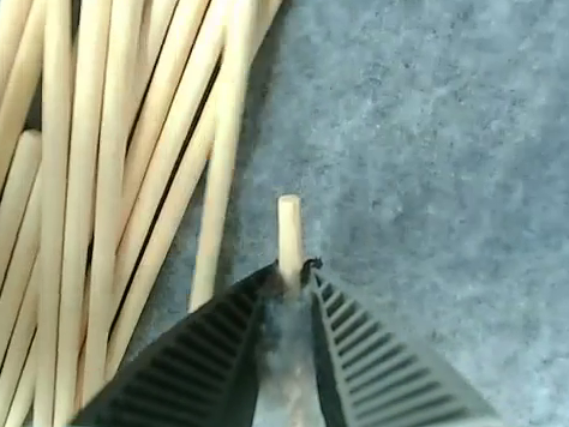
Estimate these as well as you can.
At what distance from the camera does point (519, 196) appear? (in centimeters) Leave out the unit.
14.3
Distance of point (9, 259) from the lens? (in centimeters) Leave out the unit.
15.6
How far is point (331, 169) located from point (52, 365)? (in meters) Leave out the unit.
0.106
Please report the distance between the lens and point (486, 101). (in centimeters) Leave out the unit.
13.0
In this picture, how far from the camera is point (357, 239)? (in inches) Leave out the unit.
6.0
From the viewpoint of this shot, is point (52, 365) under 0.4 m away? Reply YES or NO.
YES
